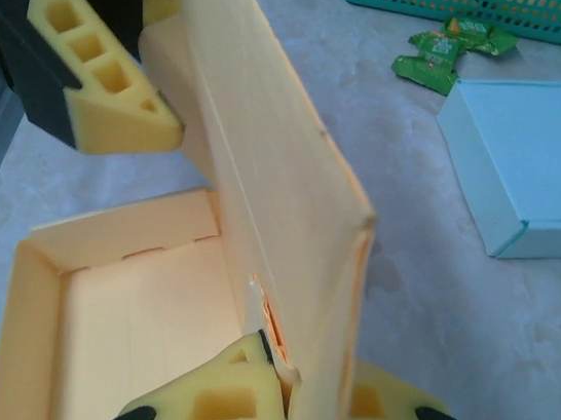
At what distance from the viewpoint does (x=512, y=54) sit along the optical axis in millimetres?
438

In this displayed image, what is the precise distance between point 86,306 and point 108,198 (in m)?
0.089

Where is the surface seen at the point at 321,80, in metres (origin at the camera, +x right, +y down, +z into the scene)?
(0.040, -0.126, 0.393)

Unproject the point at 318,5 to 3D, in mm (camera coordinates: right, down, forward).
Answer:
(44, -242, 476)

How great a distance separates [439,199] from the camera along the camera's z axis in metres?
0.314

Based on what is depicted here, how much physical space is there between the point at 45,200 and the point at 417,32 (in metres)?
0.411

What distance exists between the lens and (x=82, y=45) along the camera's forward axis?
0.436 ft

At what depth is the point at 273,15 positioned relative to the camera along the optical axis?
0.458 m

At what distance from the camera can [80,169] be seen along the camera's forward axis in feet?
1.019

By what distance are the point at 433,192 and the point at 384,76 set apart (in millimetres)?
148

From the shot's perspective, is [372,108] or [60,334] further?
[372,108]

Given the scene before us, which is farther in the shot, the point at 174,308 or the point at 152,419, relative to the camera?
the point at 174,308

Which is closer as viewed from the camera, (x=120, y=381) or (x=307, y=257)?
(x=307, y=257)

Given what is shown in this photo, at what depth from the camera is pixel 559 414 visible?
0.226m

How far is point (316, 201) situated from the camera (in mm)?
57

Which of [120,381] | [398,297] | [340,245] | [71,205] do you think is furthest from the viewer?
[71,205]

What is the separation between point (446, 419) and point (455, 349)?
21.1 cm

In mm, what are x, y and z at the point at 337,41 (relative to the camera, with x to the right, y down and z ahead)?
(62, -182, 435)

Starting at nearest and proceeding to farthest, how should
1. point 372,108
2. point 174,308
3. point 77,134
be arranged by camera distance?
point 77,134 < point 174,308 < point 372,108

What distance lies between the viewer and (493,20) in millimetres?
443

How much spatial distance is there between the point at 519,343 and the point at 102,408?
0.246 m

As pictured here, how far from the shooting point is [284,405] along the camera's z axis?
0.065 metres

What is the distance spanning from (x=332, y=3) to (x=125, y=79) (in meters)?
0.413
